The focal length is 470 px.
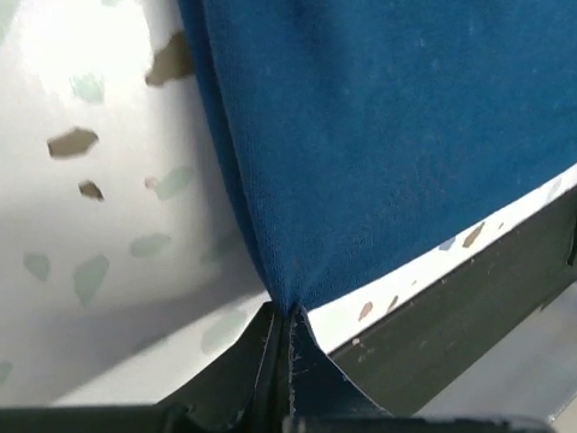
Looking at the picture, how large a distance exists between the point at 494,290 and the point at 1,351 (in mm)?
280

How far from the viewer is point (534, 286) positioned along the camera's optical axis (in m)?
0.348

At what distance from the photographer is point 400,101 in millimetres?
149

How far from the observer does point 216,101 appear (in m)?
0.119

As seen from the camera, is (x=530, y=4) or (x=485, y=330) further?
(x=485, y=330)

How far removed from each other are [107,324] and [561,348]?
541 millimetres

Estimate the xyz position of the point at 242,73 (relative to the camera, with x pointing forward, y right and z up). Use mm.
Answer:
(115, -11, 34)

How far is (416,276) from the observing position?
23.2 centimetres

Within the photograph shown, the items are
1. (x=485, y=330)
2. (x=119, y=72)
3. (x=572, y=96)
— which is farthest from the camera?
(x=485, y=330)

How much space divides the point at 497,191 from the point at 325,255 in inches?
4.15

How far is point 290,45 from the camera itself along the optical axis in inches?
4.68

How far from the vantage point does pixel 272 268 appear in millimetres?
139

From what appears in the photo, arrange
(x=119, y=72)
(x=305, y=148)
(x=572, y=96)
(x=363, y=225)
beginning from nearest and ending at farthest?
(x=119, y=72)
(x=305, y=148)
(x=363, y=225)
(x=572, y=96)

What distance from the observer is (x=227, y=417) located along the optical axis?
0.214ft

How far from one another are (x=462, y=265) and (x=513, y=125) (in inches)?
3.57

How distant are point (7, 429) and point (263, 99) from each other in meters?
0.099

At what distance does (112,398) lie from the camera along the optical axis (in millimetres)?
145

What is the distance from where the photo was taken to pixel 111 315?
0.432 ft

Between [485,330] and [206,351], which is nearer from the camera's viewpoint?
[206,351]

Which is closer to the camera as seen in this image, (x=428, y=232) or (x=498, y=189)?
(x=428, y=232)

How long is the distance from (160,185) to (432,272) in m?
0.164

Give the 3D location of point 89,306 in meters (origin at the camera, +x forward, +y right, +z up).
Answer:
(0.126, -0.053, -0.024)

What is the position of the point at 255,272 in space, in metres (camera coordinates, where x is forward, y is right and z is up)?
(0.160, -0.011, -0.019)
